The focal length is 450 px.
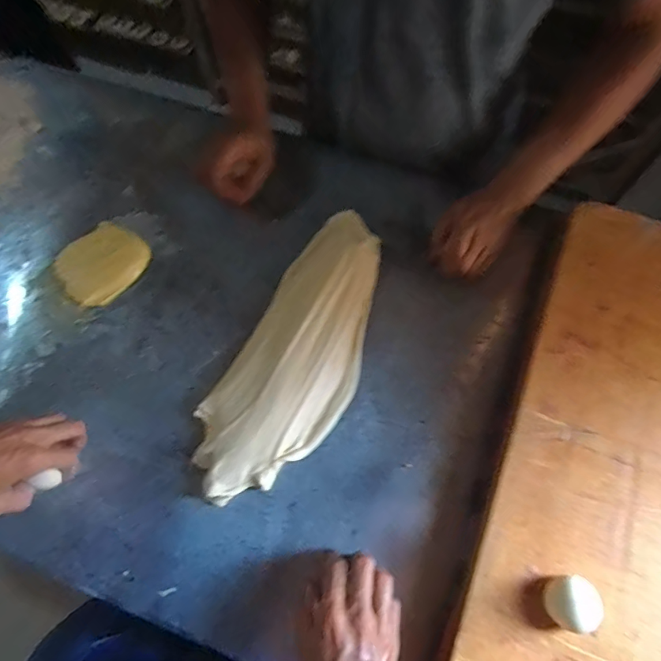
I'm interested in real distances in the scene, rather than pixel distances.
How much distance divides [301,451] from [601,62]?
55.4 centimetres

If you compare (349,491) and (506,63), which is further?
(506,63)

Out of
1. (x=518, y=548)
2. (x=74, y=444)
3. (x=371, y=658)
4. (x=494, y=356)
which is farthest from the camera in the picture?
(x=494, y=356)

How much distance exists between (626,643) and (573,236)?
1.382 ft

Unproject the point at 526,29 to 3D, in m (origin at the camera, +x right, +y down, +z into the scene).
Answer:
(0.230, -0.354, 0.530)

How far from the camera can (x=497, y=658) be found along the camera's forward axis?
0.38m

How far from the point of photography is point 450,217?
57.7 cm

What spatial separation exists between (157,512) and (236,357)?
0.18m

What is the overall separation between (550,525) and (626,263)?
0.32 m

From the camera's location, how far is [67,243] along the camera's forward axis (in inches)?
23.94

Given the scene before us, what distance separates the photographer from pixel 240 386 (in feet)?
1.66

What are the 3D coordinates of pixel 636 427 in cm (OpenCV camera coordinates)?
(31.1, 9.9, 45.9)

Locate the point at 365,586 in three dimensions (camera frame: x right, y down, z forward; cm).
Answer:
(3.1, 22.3, 39.1)

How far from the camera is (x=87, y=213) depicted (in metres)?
0.61

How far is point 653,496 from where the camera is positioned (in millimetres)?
429

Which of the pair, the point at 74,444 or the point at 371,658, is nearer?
the point at 371,658

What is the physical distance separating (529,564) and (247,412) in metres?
0.31

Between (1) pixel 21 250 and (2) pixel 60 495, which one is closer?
(2) pixel 60 495

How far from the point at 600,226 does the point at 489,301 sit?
15.8 cm

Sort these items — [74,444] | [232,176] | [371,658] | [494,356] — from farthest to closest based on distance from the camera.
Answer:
1. [232,176]
2. [494,356]
3. [74,444]
4. [371,658]

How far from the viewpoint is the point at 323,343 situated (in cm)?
52.6

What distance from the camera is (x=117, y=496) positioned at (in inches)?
19.02

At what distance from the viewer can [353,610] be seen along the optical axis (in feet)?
1.24
